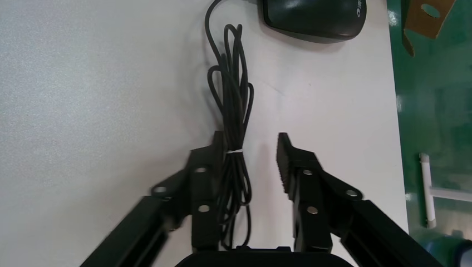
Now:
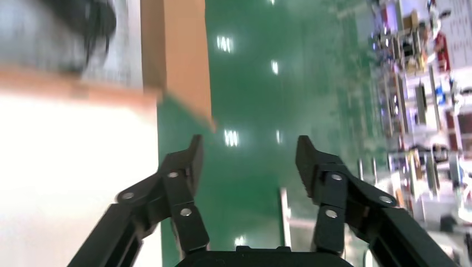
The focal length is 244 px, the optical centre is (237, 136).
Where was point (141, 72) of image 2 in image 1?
out of view
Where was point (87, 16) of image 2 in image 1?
out of view
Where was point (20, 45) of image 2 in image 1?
out of view
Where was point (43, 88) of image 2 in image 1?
out of view
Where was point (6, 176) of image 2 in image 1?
[269, 60]
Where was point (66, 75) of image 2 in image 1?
out of view
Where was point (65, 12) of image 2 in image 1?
out of view
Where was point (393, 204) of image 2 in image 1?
on the gripper
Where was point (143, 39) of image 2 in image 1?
out of view
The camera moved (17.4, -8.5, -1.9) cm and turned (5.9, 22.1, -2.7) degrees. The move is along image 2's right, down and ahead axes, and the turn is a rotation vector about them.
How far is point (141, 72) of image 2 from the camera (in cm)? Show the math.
In image 1: out of view, so can't triangulate
Depth ≈ 33.2 cm
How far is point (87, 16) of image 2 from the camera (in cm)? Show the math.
In image 1: out of view, so can't triangulate
Depth ≈ 29.1 cm
